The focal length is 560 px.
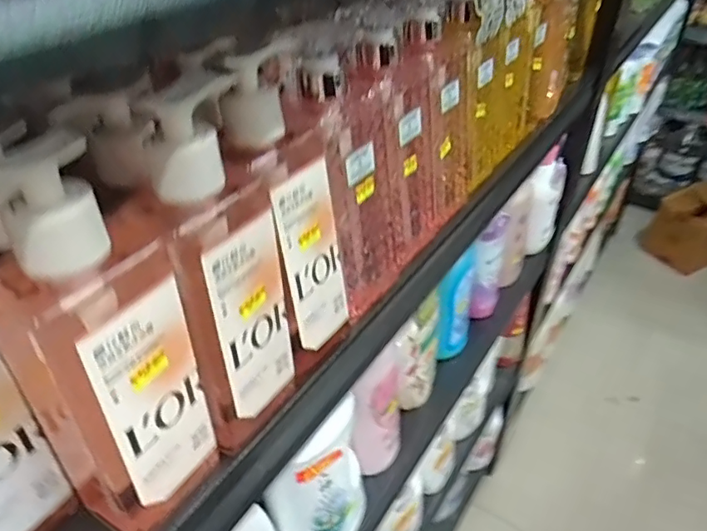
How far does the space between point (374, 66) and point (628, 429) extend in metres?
2.049

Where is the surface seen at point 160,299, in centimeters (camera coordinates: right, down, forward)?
(-9.1, 1.6, 26.1)

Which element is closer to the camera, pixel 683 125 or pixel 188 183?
pixel 188 183

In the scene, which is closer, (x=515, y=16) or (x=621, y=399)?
(x=515, y=16)

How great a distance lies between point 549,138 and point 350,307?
0.723 meters

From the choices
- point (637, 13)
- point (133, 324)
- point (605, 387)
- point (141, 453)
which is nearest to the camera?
point (133, 324)

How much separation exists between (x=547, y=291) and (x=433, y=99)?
1030 millimetres

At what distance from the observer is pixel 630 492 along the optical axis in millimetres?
2174

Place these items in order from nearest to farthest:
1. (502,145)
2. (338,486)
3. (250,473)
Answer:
(250,473) < (338,486) < (502,145)

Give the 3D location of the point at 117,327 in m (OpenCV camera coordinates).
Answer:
(-0.103, 0.027, 0.243)

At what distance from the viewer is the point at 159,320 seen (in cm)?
26.4

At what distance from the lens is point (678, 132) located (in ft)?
8.033

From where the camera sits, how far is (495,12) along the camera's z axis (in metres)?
0.534

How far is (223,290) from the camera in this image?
29.2 centimetres

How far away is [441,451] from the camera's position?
103.3 cm

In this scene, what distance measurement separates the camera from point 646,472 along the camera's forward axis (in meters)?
2.160

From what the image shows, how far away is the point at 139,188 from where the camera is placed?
0.290 m

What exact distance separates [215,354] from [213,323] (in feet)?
0.069

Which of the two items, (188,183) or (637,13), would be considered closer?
(188,183)

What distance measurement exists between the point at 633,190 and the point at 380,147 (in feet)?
8.454

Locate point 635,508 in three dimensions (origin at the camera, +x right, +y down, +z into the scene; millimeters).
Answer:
(1087, 939, 2155)

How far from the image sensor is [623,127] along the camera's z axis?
1570 mm

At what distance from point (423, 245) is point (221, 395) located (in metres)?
0.274
